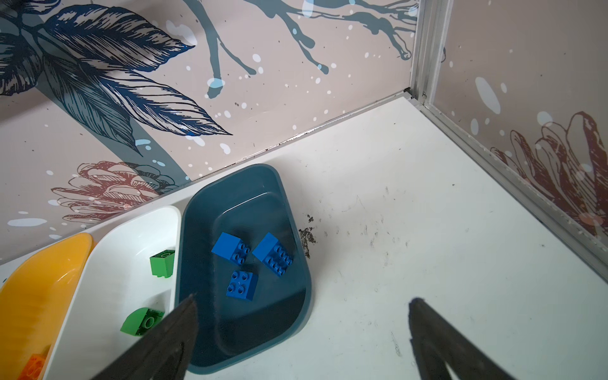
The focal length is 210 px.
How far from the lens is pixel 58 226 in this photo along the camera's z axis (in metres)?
0.51

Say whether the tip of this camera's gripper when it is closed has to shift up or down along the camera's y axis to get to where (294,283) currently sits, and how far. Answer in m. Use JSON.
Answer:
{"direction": "down", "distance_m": 0.074}

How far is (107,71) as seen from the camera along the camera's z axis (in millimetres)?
346

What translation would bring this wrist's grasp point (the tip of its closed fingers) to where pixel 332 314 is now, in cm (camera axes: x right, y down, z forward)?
(3.7, 9.8, 17.0)

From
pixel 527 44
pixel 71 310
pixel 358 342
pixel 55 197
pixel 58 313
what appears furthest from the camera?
pixel 55 197

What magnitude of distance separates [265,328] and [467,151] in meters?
0.42

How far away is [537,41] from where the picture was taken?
254 mm

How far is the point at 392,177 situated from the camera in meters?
0.35

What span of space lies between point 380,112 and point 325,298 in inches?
13.92

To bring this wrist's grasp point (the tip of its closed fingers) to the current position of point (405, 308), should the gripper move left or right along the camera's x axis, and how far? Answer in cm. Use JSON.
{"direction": "right", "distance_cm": 11.9}

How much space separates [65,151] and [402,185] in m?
0.62

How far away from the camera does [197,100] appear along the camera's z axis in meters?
0.41

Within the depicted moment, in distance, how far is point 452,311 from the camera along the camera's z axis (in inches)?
9.26

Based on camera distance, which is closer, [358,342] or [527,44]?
[358,342]

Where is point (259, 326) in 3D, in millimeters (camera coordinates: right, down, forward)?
(-56, 169, 275)

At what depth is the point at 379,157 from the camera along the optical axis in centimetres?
38.2

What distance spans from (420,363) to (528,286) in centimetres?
24.8

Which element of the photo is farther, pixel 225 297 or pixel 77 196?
pixel 77 196

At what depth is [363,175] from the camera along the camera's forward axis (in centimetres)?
36.9

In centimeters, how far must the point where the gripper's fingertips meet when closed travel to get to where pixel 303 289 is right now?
20.5

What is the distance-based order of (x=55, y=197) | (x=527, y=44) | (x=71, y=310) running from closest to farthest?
(x=527, y=44)
(x=71, y=310)
(x=55, y=197)

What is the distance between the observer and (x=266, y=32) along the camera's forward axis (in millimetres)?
362

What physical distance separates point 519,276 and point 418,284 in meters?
0.10

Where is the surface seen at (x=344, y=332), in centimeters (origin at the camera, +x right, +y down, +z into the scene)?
(4.8, 16.0, 25.0)

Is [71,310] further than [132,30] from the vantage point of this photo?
No

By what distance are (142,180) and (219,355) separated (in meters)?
0.41

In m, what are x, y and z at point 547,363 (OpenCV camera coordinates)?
(0.225, 0.153, 0.196)
